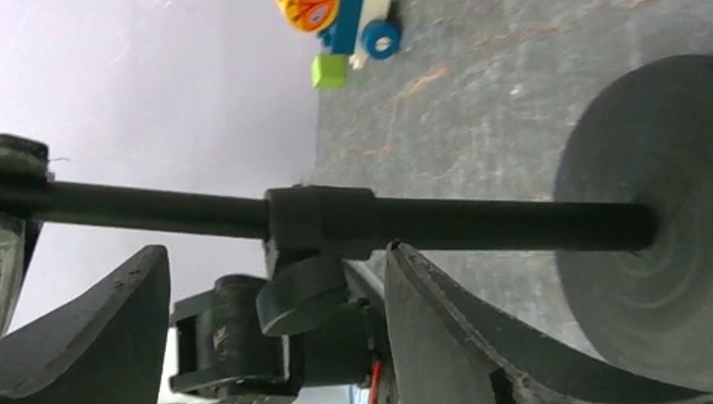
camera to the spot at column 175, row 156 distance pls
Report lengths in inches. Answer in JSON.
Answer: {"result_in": 28.3}
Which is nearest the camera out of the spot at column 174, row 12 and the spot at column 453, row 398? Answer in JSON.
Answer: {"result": "spot at column 453, row 398"}
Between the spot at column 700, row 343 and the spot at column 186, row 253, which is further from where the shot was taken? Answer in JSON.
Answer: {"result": "spot at column 186, row 253"}
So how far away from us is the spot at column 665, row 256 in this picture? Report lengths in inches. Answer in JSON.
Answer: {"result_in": 8.6}
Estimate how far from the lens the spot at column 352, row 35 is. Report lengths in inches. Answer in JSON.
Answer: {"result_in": 18.5}
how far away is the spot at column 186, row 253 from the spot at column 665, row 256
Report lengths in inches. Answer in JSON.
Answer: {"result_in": 24.3}
